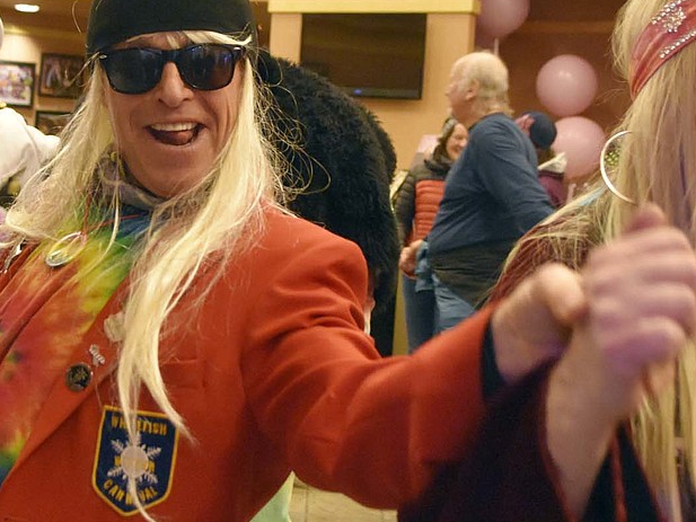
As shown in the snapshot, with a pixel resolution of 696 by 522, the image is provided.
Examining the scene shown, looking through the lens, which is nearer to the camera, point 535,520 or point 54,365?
point 535,520

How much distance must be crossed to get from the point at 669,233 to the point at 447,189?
3578 mm

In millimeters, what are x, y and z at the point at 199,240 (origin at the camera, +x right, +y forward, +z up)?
(-180, 1354, 24)

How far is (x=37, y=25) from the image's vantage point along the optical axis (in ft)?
43.3

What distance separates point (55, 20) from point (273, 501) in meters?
11.4

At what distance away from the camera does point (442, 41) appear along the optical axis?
926 cm

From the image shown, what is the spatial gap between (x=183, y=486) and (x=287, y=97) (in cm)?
154

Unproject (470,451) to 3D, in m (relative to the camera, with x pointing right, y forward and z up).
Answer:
(0.10, 0.90, -0.16)

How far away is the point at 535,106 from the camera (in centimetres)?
1062

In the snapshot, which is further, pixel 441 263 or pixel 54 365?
pixel 441 263

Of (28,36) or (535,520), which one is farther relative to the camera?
(28,36)

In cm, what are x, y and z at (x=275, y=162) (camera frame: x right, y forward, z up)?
(-13, 201, 18)

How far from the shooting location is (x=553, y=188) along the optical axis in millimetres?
5836

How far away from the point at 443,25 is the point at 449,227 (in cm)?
528

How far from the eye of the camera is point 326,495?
16.3ft

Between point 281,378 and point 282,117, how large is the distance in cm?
141

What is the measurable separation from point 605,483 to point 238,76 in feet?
2.59

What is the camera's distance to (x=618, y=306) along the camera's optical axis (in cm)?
76

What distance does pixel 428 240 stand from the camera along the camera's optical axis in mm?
4548

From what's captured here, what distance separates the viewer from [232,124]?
1521mm

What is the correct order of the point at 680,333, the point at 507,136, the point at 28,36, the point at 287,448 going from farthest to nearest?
the point at 28,36, the point at 507,136, the point at 287,448, the point at 680,333

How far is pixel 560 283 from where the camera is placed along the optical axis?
82 centimetres

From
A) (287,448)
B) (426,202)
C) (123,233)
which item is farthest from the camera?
(426,202)
